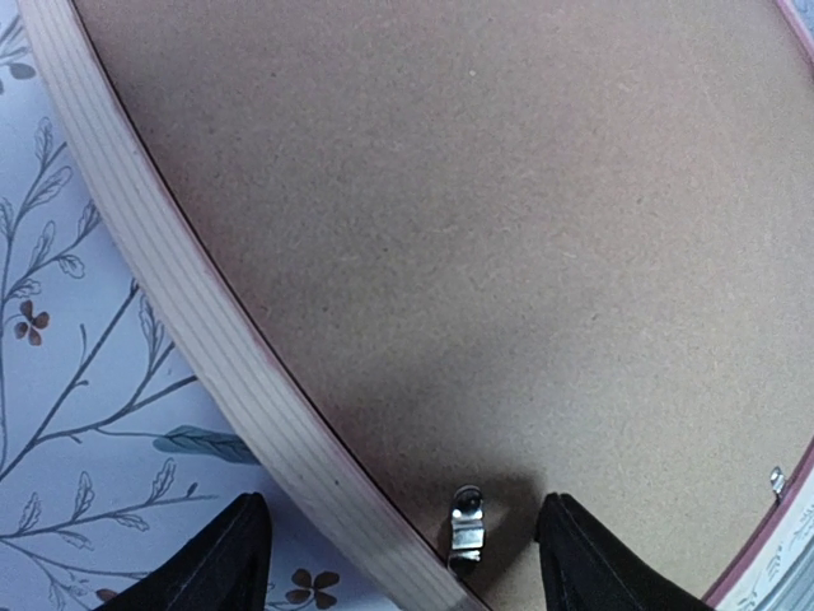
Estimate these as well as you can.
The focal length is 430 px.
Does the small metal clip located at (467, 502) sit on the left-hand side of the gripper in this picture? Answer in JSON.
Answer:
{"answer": false}
